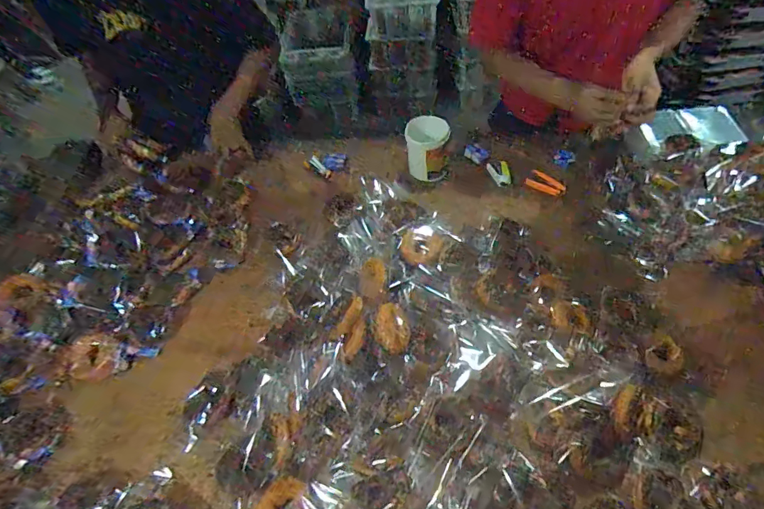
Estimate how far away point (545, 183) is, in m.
1.090
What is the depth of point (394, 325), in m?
0.797
